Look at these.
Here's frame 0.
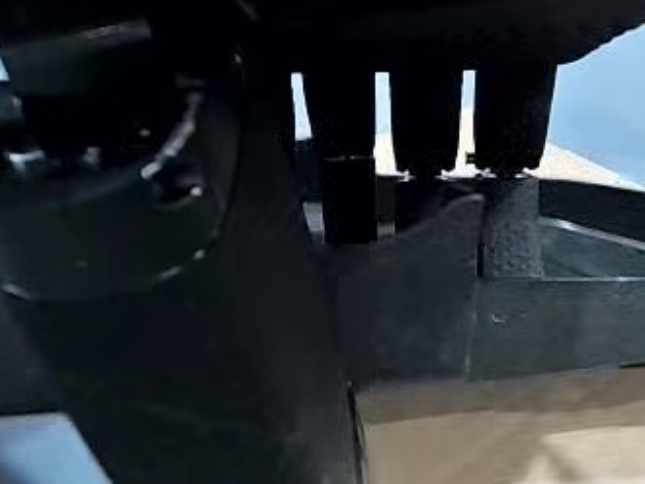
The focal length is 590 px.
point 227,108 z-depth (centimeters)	6.2
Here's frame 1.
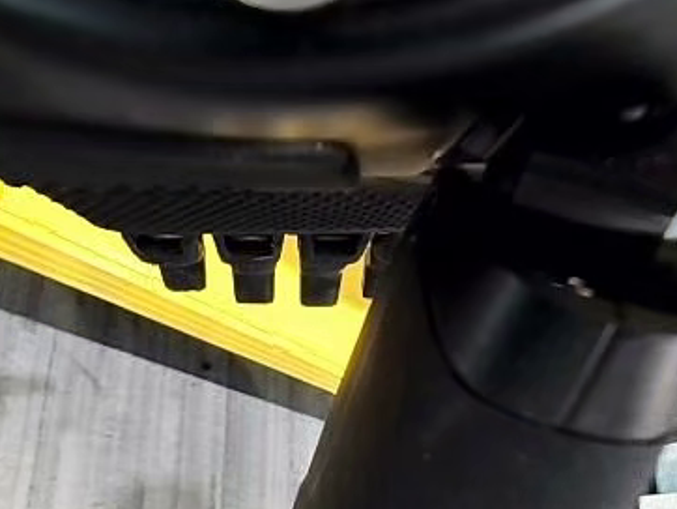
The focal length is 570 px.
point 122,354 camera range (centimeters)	59.1
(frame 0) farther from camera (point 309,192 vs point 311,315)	point 309,192
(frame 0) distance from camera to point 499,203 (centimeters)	12.4
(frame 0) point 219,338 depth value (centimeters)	6.2
